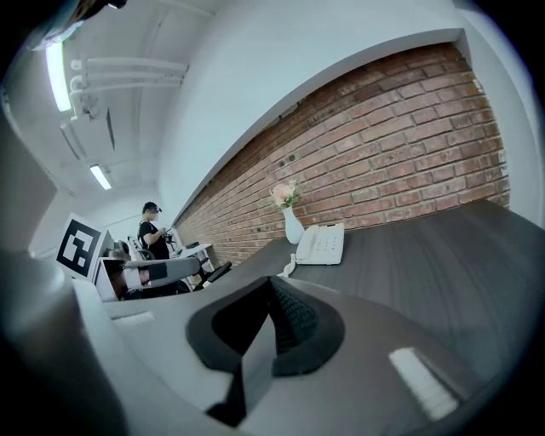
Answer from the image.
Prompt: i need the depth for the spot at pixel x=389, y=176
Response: 39.4 centimeters

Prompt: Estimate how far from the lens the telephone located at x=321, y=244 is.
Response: 45.0 centimeters

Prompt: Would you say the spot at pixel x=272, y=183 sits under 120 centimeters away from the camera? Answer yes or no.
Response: yes

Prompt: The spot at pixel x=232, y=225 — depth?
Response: 117.1 centimeters

